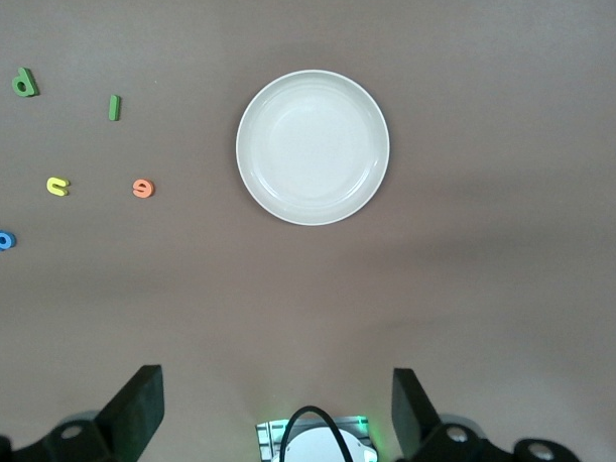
Depth of pixel (595, 437) minus depth of pixel (38, 253)? [inches]
5.1
How far away from the viewer does pixel (114, 361) sit? [inches]
24.9
Of pixel (107, 320) and pixel (546, 116), which sits deeper in the scene?
pixel (107, 320)
Which one is more distant from the lens: pixel (512, 359) or pixel (381, 72)?
pixel (512, 359)
